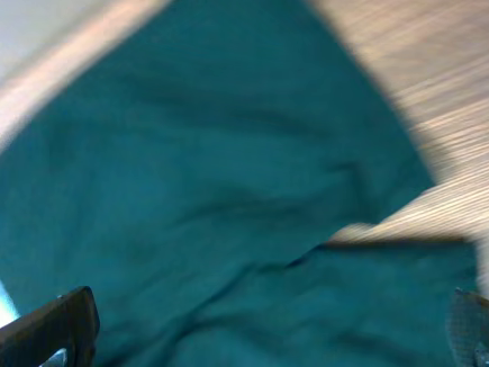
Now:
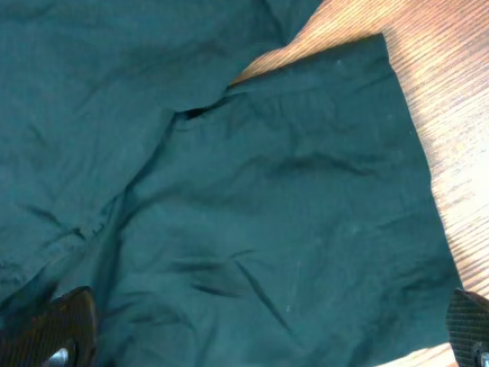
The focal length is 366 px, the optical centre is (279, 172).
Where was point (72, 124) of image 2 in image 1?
[165, 240]
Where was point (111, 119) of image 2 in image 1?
[198, 247]
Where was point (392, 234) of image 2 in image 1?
out of view
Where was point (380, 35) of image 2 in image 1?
[474, 240]
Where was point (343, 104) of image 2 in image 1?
[422, 300]
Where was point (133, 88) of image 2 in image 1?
[223, 225]
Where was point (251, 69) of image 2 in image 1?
[339, 238]
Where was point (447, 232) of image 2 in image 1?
out of view
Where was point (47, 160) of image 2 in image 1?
[137, 264]
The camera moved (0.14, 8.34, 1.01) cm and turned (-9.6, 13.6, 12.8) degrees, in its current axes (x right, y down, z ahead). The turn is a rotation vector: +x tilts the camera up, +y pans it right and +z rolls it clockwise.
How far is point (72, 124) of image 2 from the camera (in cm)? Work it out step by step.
Same point in image 1: (165, 240)
Lens distortion: small
Without the rotation = (165, 240) rotated by (9.6, -13.6, -12.8) degrees = (78, 217)
Parallax in y = 217 - 124 = 93 px
Pixels from centre = 217 - 172 = 45 px
Depth = (focal length * move down - pixels from centre * move ahead) / parallax = (366 * 8.34 - 45 * 1.01) / 93 = (3052.44 - 45.45) / 93 = 3006.99 / 93 = 32.3 cm
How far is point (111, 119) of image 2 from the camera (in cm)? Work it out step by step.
Same point in image 1: (198, 247)
Lens distortion: small
Without the rotation = (198, 247) rotated by (9.6, -13.6, -12.8) degrees = (117, 215)
Parallax in y = 215 - 119 = 96 px
Pixels from centre = 215 - 172 = 43 px
Depth = (focal length * move down - pixels from centre * move ahead) / parallax = (366 * 8.34 - 43 * 1.01) / 96 = (3052.44 - 43.43) / 96 = 3009.01 / 96 = 31.3 cm
